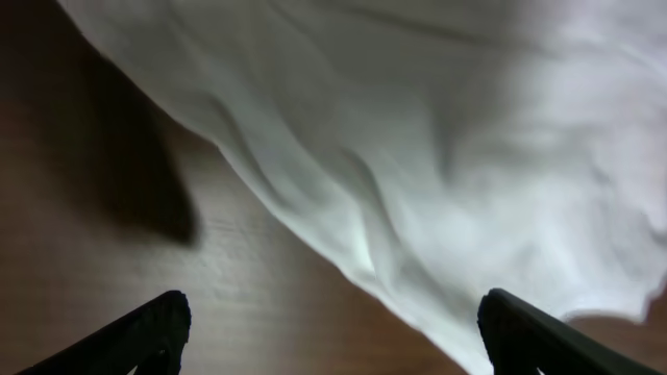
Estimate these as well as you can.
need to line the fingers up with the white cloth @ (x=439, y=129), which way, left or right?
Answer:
It's right for the white cloth.
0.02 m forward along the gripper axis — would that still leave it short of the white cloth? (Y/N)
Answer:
Y.
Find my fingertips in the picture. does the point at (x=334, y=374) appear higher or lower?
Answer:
In the picture, the point at (x=334, y=374) appears lower than the fingertips.
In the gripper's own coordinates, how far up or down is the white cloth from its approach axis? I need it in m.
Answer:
Offset is 0.040 m up.
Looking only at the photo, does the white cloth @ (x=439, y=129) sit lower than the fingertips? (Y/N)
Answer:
N.
